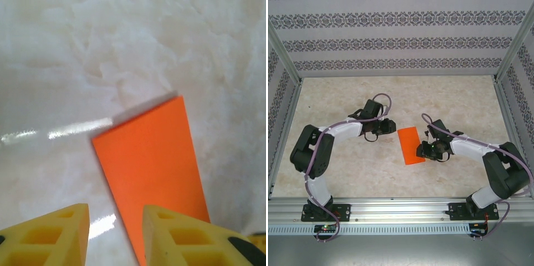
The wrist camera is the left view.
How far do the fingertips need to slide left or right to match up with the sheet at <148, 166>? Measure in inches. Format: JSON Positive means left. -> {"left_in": -1.0}
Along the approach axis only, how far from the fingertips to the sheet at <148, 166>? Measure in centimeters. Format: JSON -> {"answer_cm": 8.0}
